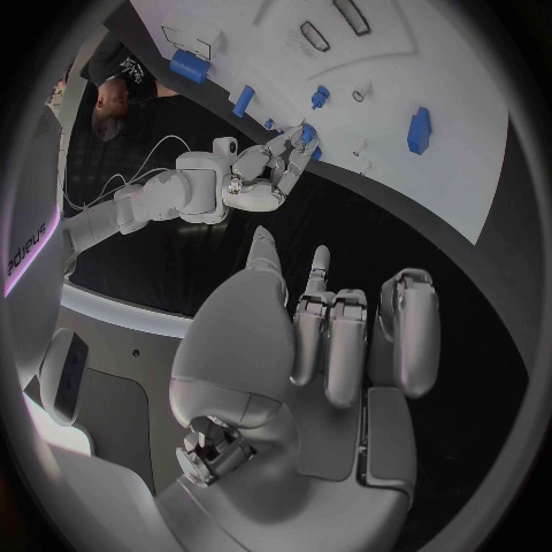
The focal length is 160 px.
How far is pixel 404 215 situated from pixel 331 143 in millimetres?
169

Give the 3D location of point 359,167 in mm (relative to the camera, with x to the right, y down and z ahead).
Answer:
(133, -139, 208)

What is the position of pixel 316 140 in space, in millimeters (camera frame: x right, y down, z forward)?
(67, -180, 221)

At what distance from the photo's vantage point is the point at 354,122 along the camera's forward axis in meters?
0.130

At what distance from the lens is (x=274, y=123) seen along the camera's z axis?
0.778ft

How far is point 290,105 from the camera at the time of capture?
0.174 m

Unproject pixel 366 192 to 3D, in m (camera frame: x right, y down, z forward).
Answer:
(0.192, -0.143, 0.286)

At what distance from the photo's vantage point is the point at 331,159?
0.836 feet

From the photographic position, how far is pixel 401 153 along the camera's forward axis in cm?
11.2

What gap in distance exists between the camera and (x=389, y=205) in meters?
0.246

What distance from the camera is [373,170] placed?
0.184m

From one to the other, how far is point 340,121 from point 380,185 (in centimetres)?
13.3

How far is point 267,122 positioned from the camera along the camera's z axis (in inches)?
8.95

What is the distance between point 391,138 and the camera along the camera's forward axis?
0.354 ft
